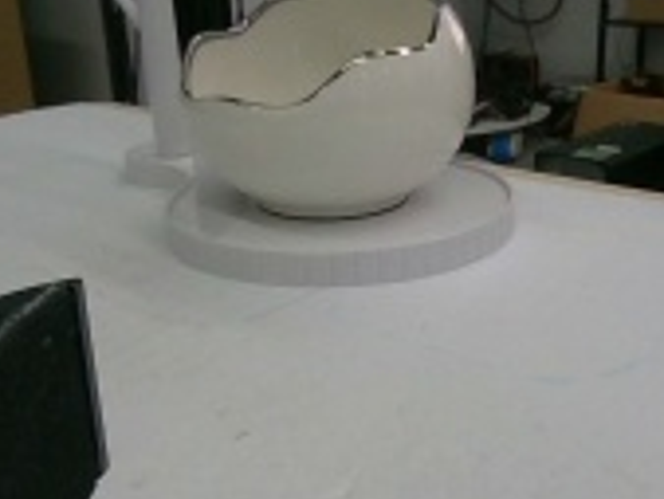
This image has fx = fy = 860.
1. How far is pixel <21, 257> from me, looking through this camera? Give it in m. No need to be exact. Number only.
0.40
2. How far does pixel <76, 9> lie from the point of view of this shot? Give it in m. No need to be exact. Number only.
2.01
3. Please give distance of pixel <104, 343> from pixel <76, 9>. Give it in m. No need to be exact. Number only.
1.86
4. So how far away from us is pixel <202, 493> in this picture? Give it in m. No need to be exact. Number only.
0.22
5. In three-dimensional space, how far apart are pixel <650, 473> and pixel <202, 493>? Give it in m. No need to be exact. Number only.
0.11
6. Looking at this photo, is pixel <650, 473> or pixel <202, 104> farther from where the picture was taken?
pixel <202, 104>
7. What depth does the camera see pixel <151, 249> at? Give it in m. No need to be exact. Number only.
0.40
